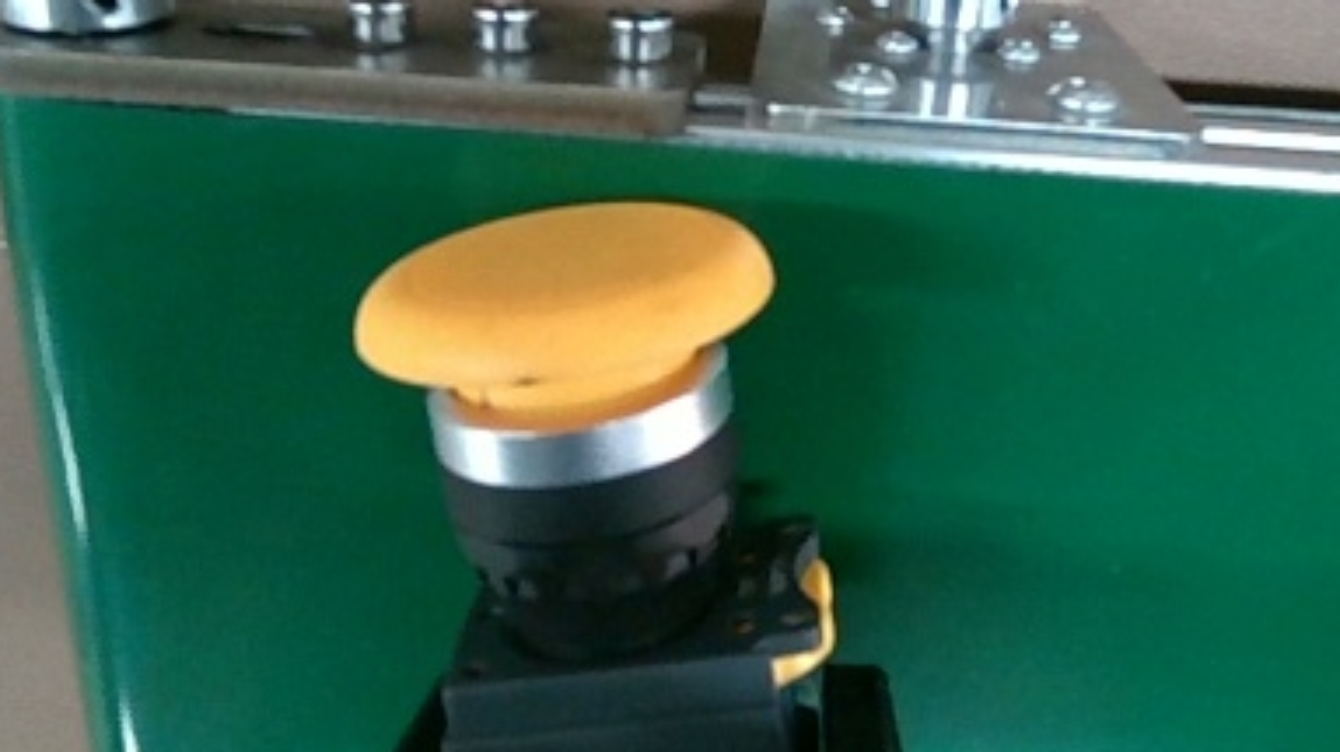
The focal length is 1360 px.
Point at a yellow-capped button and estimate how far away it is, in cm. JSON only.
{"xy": [561, 320], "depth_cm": 12.7}
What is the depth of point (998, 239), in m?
0.15
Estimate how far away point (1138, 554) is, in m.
0.16
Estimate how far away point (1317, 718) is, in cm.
17.2
